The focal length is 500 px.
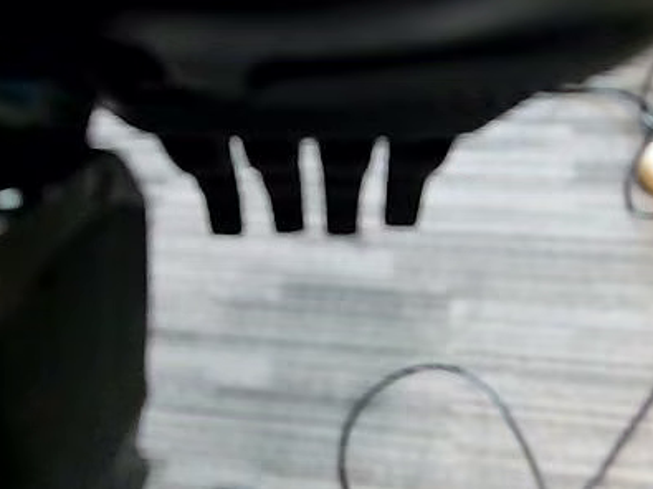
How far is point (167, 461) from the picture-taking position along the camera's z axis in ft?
1.77

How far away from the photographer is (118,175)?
0.08 m

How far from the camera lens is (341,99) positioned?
0.06 metres

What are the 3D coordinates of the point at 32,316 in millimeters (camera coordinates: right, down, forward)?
(-40, 10, 69)

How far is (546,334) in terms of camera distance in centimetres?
53.3

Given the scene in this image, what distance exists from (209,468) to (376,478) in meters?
0.18

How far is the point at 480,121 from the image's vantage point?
6.8 centimetres

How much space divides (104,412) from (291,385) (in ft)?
1.57

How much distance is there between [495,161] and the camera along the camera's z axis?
613 millimetres

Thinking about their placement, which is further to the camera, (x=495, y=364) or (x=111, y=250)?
(x=495, y=364)

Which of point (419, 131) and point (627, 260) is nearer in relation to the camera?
point (419, 131)

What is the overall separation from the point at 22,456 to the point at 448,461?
1.632 feet

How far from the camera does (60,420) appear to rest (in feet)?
0.26

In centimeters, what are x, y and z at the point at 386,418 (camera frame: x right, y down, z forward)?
(6.3, 18.4, 52.6)

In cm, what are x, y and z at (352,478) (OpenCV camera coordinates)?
(2.7, 23.9, 51.0)

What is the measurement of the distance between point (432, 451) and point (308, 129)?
0.51 meters

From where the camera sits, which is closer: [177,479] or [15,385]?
[15,385]

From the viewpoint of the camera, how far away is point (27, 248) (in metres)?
0.07

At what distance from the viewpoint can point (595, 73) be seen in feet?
0.20

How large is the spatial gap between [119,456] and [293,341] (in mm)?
475

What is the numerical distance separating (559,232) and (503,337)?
14.4cm
